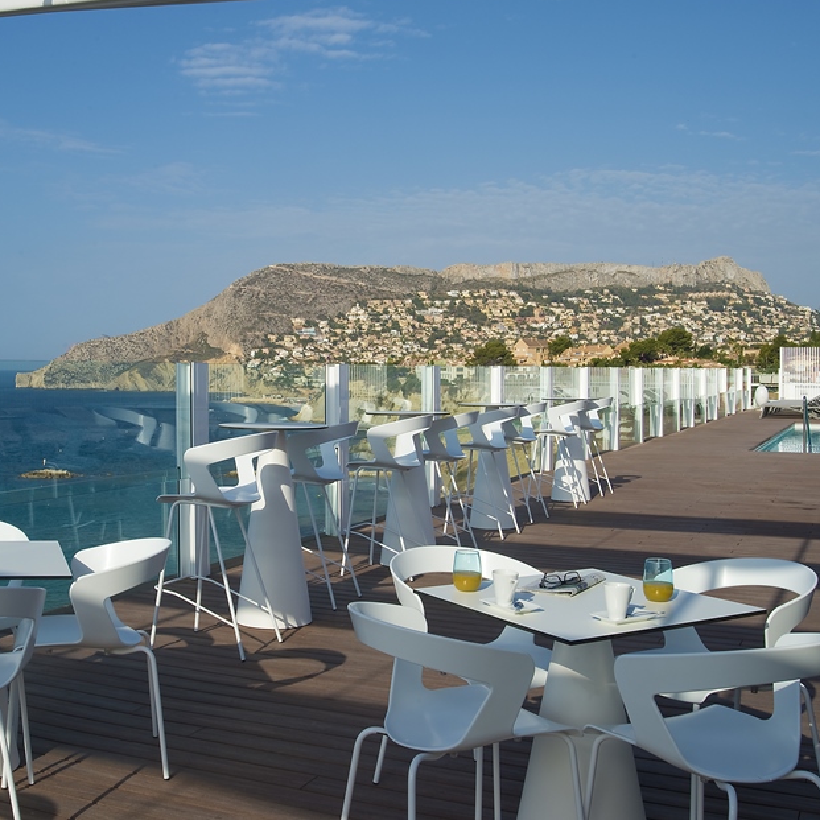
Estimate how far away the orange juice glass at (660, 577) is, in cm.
332.4
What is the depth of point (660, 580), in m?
3.28
